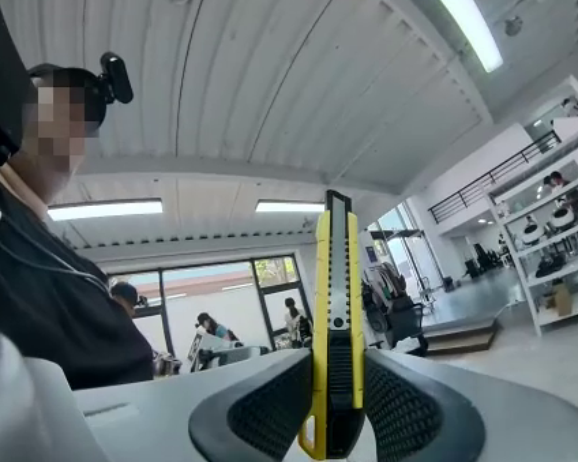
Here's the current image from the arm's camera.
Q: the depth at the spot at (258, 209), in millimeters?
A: 2456 millimeters.
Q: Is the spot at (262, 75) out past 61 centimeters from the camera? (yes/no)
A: Yes.
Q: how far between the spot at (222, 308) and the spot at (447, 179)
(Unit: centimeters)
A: 907.9 centimeters.
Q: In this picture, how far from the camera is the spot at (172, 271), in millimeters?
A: 3479 millimeters.
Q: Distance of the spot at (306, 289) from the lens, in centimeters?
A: 417.6 centimeters.
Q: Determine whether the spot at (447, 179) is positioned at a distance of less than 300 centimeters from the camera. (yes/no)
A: No.
